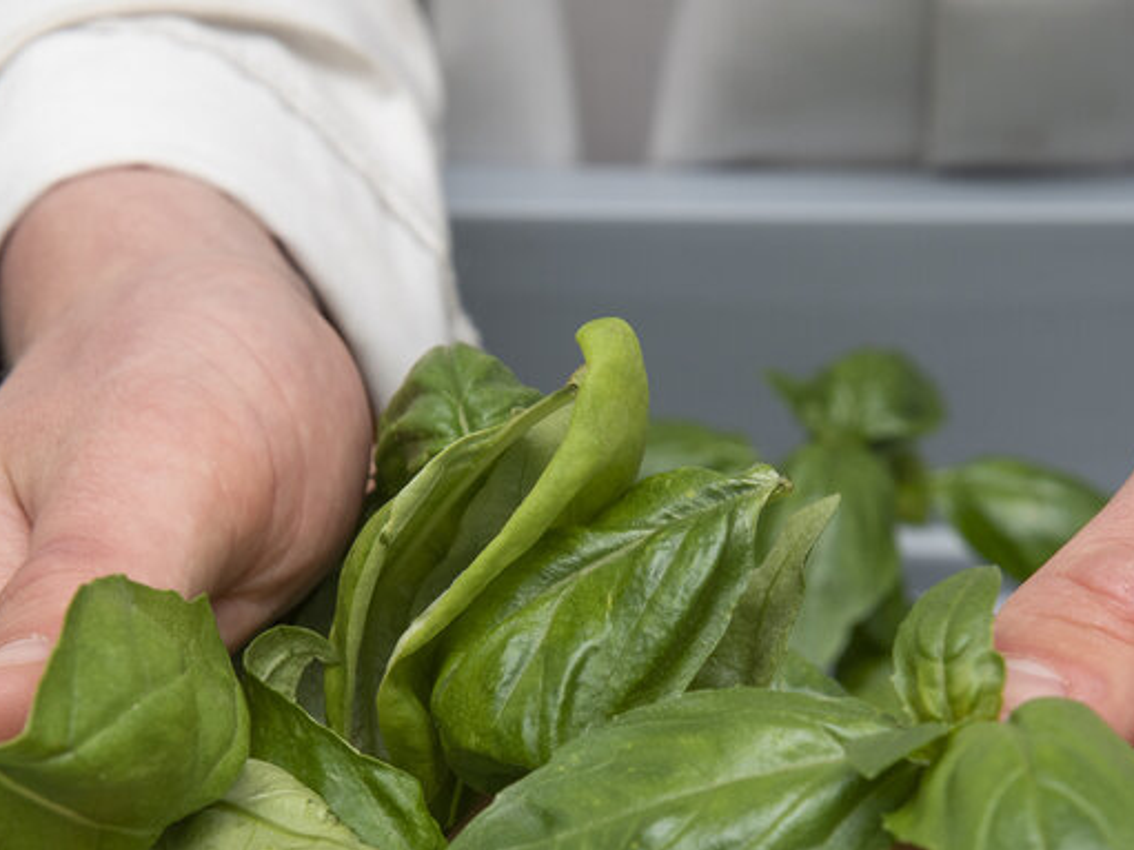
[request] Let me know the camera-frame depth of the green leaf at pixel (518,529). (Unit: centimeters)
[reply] It's 46.5 cm away.
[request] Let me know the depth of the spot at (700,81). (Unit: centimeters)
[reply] It's 86.3 cm away.
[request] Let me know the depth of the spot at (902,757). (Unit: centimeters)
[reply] It's 43.0 cm away.
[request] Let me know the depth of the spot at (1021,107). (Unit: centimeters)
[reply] It's 83.1 cm away.
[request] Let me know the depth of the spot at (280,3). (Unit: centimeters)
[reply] It's 75.5 cm away.
